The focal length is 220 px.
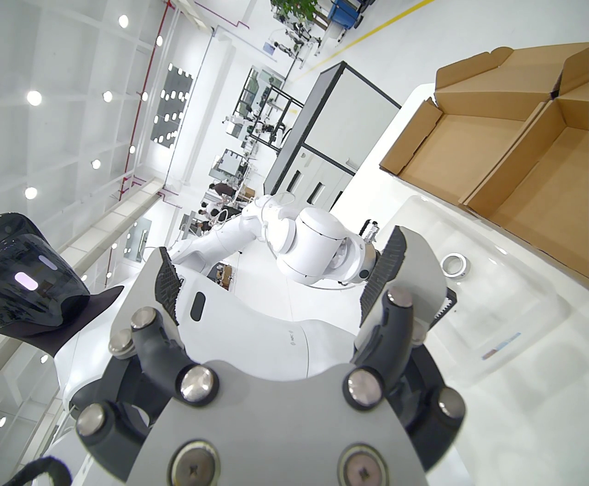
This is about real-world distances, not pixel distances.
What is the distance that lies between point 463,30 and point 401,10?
1.673 m

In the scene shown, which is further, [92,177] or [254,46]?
[254,46]

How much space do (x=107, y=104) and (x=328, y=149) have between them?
506.0 centimetres

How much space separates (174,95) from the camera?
5075 millimetres

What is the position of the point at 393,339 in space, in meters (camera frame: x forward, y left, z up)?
(0.064, -0.033, -0.030)

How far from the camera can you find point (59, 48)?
8.889ft

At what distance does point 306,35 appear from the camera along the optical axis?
4582mm

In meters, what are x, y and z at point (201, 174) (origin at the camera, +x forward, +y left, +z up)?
(5.812, 2.122, 1.665)

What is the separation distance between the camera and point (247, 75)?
5.102m

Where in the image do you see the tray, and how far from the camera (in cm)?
[506, 294], 32.0 cm

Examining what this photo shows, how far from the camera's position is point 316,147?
1001 millimetres

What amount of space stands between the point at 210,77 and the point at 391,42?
4.146 m

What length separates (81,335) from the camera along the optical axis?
1.184ft

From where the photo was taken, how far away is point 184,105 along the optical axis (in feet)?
17.020

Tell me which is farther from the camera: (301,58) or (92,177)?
(301,58)

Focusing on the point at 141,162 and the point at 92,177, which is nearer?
the point at 92,177

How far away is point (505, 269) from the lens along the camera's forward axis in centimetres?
33.3

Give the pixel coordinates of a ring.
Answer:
(455, 265)

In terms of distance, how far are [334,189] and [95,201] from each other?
18.806ft
